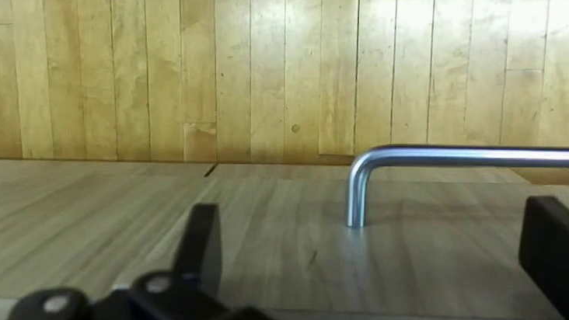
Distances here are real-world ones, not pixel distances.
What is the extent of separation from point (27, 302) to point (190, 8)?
873mm

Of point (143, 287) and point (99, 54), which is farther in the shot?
point (99, 54)

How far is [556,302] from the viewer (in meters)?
0.147

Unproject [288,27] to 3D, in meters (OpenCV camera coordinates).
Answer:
(0.006, -0.214, 0.922)

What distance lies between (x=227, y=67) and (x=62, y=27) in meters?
0.290

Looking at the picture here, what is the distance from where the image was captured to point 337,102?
0.940 m

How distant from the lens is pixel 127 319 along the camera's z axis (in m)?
0.112

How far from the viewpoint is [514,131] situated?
938 millimetres

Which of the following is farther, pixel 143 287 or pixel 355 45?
pixel 355 45

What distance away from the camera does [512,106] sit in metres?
0.929

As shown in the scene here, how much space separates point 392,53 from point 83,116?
0.532m

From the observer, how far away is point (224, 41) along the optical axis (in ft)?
3.064

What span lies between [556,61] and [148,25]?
652mm

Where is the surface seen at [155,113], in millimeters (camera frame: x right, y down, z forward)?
(-220, -79, 967)

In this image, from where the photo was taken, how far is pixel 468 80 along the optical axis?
0.922 meters

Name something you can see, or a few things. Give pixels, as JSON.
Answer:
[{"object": "metal handle", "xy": [500, 155]}]

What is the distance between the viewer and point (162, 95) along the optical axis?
3.151 ft
